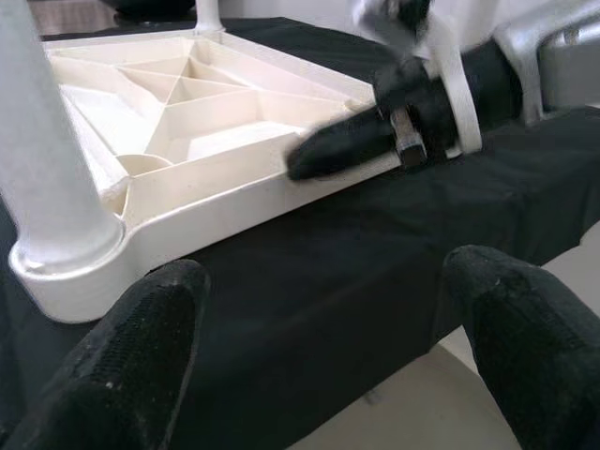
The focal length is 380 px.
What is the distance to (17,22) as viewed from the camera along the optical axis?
14.4 centimetres

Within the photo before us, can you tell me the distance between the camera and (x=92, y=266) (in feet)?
0.669

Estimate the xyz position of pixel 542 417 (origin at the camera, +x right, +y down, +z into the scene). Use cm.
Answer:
(4.1, 3.2, 6.3)

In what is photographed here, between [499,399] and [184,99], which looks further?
[184,99]

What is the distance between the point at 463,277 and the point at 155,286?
7.0 centimetres

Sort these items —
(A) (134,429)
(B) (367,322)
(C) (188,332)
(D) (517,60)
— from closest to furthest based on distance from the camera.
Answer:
(A) (134,429) < (C) (188,332) < (D) (517,60) < (B) (367,322)

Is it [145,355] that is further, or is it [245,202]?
[245,202]

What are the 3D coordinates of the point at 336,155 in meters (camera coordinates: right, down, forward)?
(0.022, -0.043, 0.238)

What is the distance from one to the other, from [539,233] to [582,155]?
0.326ft

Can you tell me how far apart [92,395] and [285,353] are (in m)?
0.174

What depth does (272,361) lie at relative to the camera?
0.715 feet

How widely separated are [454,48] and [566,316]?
0.592ft

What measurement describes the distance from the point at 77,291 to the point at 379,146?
0.188 metres

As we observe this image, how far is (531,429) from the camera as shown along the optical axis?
0.219ft

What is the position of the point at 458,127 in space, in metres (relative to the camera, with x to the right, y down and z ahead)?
(0.087, -0.054, 0.208)

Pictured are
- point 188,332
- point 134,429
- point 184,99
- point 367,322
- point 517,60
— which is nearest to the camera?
point 134,429

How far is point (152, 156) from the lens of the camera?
296mm

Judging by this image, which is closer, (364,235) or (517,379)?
(517,379)

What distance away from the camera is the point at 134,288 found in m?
0.080

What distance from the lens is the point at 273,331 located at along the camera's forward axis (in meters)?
0.220

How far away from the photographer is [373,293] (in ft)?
0.834

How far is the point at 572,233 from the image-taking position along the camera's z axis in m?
0.388

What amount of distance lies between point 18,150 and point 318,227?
18.7 centimetres
